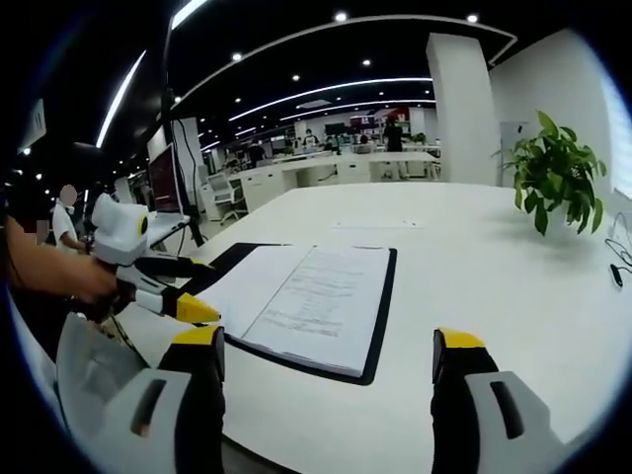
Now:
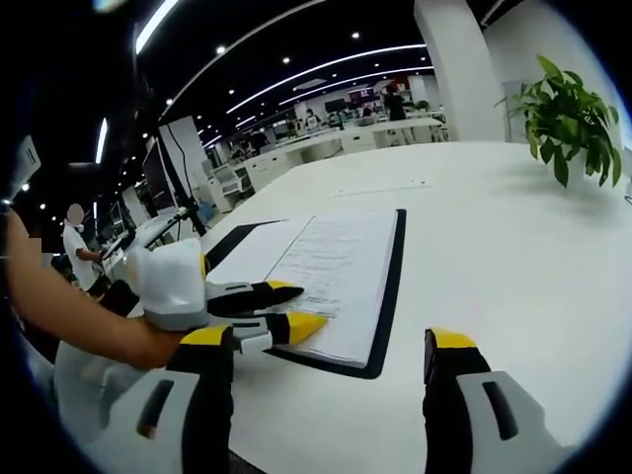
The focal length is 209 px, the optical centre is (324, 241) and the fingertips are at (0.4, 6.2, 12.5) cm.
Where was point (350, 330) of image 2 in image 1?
[347, 346]
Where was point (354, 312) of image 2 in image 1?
[352, 333]
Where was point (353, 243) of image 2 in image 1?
[351, 275]
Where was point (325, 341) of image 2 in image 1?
[327, 354]
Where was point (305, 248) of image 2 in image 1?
[308, 274]
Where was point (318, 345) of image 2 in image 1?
[320, 357]
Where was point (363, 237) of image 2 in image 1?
[360, 271]
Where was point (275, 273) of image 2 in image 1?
[280, 294]
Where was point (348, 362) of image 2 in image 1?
[345, 371]
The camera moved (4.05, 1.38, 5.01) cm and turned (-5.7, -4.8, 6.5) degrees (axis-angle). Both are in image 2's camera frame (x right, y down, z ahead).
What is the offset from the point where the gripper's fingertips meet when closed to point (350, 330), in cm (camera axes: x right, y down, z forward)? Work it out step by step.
In image 1: (347, 346)
Lens distortion: too large to triangulate
Depth by eye ~ 19.9 cm
Right of the camera ~ 2.7 cm
Down from the camera ~ 9.0 cm
From the fingertips = (right, down, depth) - fingertips = (2.7, 9.0, 19.9) - (0.4, 6.2, 12.5) = (2.3, 2.8, 7.4) cm
Between the fingers? no
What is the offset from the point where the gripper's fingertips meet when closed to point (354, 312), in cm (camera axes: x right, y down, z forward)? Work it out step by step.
In image 1: (352, 333)
Lens distortion: too large to triangulate
Depth by eye ~ 21.6 cm
Right of the camera ~ 3.2 cm
Down from the camera ~ 7.7 cm
From the fingertips = (right, down, depth) - fingertips = (3.2, 7.7, 21.6) - (0.4, 6.2, 12.5) = (2.8, 1.5, 9.1) cm
Between the fingers? no
